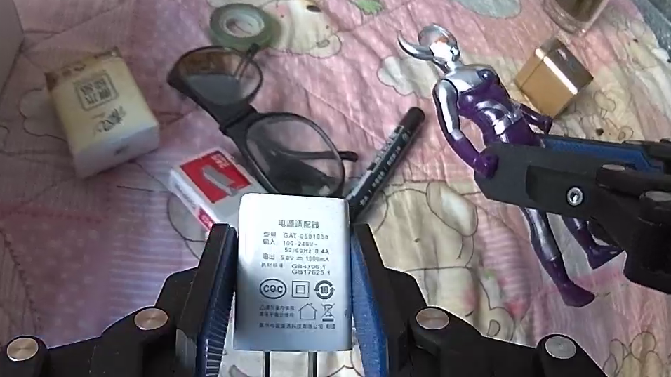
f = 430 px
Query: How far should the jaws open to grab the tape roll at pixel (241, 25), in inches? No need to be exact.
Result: 2
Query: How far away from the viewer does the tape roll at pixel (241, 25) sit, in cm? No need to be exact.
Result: 33
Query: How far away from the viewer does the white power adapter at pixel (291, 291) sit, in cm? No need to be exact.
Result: 10
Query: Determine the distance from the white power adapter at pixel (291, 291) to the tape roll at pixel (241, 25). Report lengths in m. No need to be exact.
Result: 0.26
